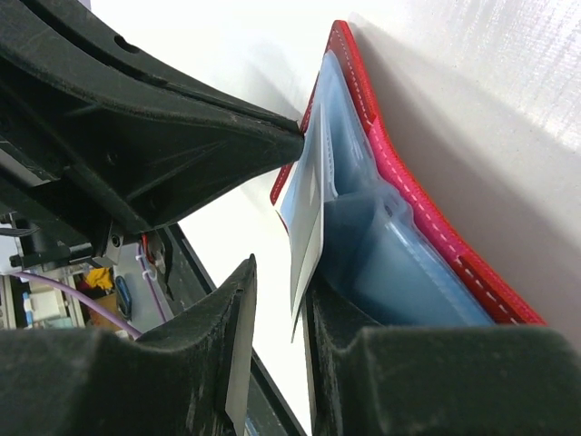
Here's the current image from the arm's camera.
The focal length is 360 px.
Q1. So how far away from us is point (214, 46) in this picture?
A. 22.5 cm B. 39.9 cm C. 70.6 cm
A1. A. 22.5 cm

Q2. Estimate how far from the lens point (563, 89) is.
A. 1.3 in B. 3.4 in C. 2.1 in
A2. B. 3.4 in

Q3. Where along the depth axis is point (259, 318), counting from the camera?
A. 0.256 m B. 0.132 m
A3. A. 0.256 m

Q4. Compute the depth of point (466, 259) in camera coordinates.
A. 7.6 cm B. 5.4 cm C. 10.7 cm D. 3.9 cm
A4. A. 7.6 cm

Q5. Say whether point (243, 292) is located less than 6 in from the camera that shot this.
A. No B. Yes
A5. B. Yes

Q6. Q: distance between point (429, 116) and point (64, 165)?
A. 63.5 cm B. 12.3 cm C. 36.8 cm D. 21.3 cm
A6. B. 12.3 cm

